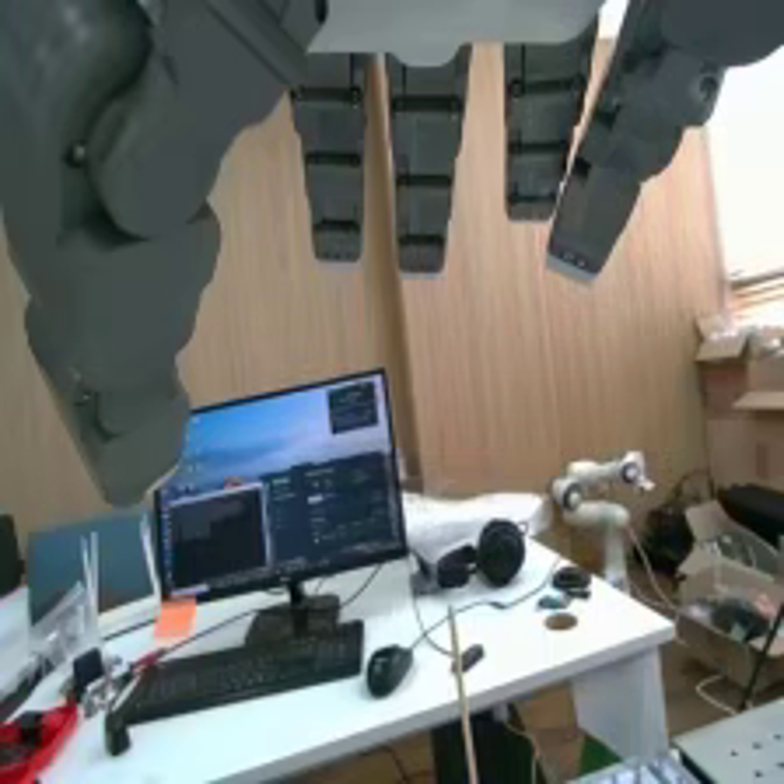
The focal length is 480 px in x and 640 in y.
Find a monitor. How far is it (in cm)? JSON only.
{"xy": [288, 488], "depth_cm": 107.5}
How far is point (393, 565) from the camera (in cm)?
129.8
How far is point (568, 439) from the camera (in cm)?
287.3
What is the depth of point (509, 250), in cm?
278.5
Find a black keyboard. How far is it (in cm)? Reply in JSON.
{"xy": [176, 687], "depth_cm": 88.0}
